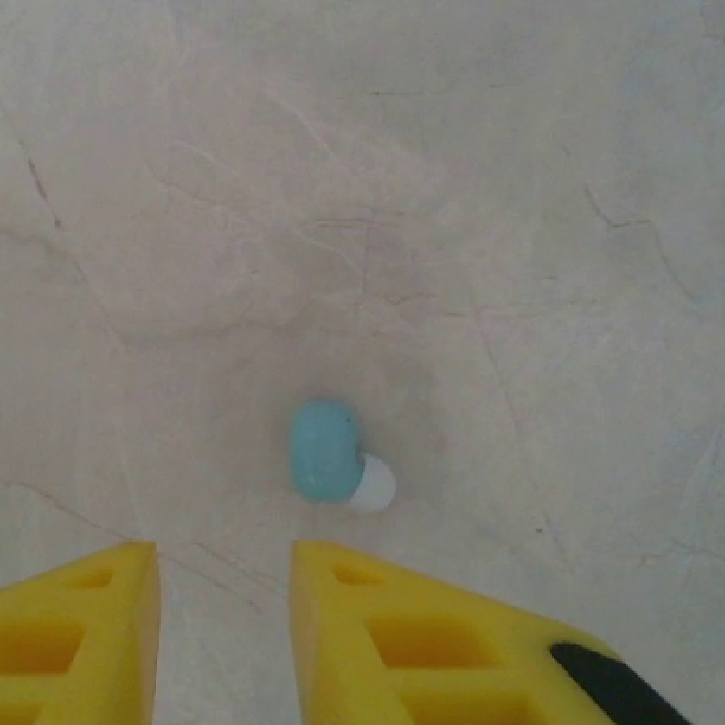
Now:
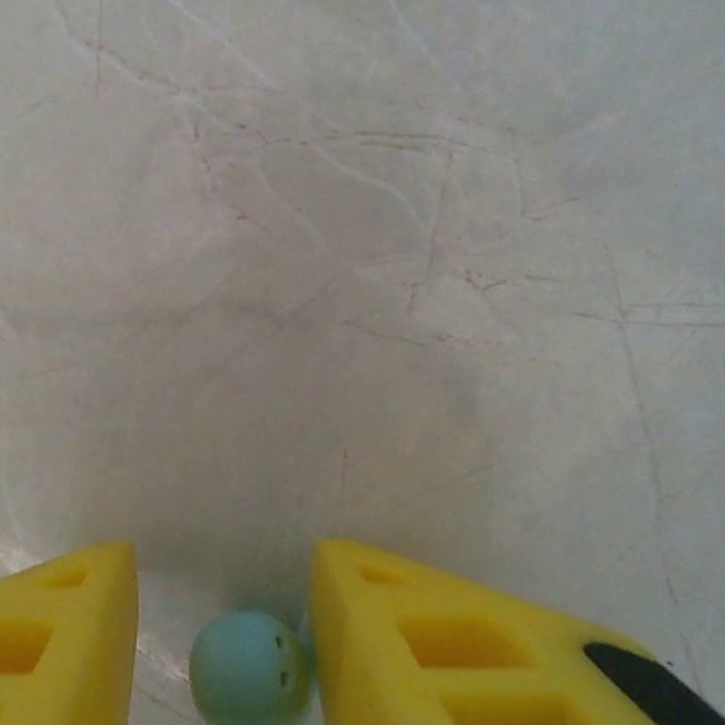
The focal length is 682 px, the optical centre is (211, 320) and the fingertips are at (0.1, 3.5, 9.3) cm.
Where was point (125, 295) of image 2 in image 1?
[189, 320]
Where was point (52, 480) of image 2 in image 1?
[149, 439]
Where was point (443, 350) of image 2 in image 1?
[377, 340]
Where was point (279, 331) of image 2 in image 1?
[281, 335]
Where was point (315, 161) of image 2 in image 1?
[293, 237]
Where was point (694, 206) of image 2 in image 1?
[506, 250]
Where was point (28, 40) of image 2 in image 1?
[130, 182]
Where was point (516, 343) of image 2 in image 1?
[418, 334]
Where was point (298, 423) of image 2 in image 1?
[296, 390]
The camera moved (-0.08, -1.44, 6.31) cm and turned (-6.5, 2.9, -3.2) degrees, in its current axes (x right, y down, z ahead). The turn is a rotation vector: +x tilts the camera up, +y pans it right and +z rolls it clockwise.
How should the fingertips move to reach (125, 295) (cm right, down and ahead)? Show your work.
In image 1: (189, 320)
Lens distortion: small
With the camera's turn undone = (189, 320) rotated by (6.5, -2.9, 3.2) degrees = (156, 240)
Disparity in y = 240 - 295 = -55 px
Pixels from centre = 240 - 320 = -80 px
Depth = (focal length * move down - pixels from centre * move ahead) / disparity = (682 * (-1.44) - (-80) * 6.31) / (-55) = (-982.08 - (-504.8)) / (-55) = -477.28 / (-55) = 8.7 cm
Right of the camera = (x - centre x) * depth / focal length = (125 - 211) * 8.7 / 682 = -1.1 cm
Down from the camera = (y - centre y) * depth / focal length = (295 - 320) * 8.7 / 682 = -0.3 cm
From the fingertips = (right, down, depth) - fingertips = (-1.1, -0.3, 8.7) - (0.1, 3.5, 9.3) = (-1.2, -3.8, -0.6) cm
Would closing now pinch that exact spot? no
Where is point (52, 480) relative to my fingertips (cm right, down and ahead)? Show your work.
In image 1: (149, 439)
Lens distortion: small
With the camera's turn undone = (149, 439) rotated by (6.5, -2.9, 3.2) degrees = (111, 356)
Disparity in y = 356 - 480 = -124 px
Pixels from centre = 356 - 320 = 36 px
Depth = (focal length * move down - pixels from centre * move ahead) / disparity = (682 * (-1.44) - 36 * 6.31) / (-124) = (-982.08 - 227.16) / (-124) = -1209.24 / (-124) = 9.8 cm
Right of the camera = (x - centre x) * depth / focal length = (52 - 211) * 9.8 / 682 = -2.3 cm
Down from the camera = (y - centre y) * depth / focal length = (480 - 320) * 9.8 / 682 = 2.3 cm
From the fingertips = (right, down, depth) - fingertips = (-2.3, 2.3, 9.8) - (0.1, 3.5, 9.3) = (-2.4, -1.2, 0.5) cm
Would closing now pinch that exact spot? maybe
